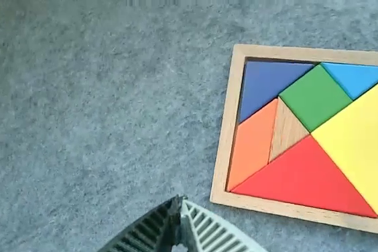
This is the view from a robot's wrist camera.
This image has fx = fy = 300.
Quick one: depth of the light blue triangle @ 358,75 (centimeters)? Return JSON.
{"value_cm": 20.6}
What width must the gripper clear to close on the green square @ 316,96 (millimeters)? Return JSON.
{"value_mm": 35}
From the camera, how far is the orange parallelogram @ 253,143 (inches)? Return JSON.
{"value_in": 8.6}
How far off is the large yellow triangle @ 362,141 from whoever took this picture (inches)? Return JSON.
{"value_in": 7.9}
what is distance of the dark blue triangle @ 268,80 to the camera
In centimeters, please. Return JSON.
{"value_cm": 22.0}
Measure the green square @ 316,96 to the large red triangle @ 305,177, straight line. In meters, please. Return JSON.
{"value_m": 0.057}
